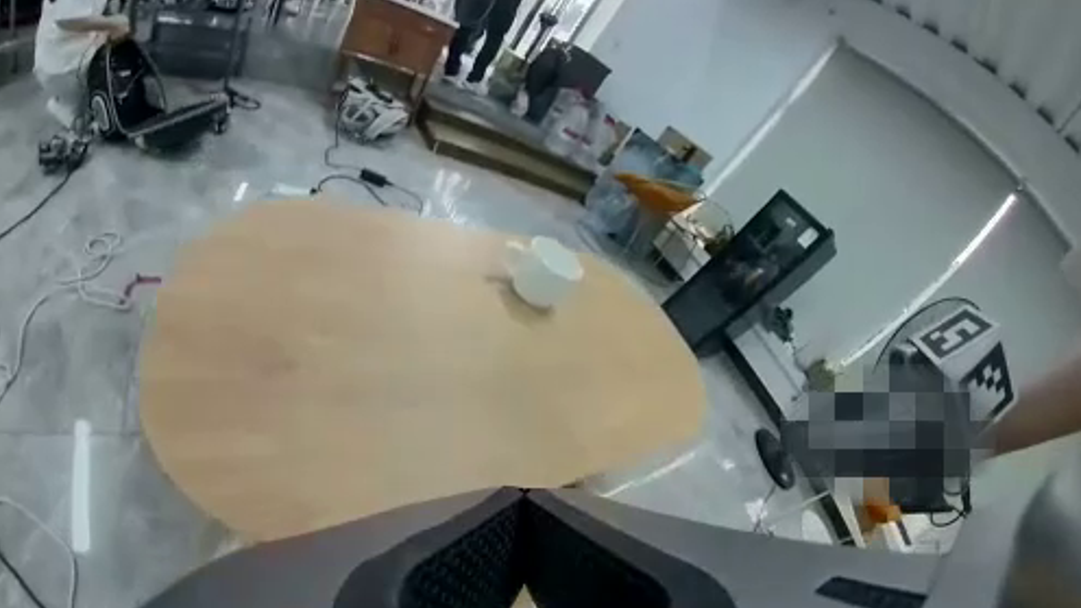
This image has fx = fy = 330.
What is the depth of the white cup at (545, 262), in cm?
56.4
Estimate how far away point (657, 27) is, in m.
2.916
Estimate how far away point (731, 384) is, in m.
2.056
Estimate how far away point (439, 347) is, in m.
0.413
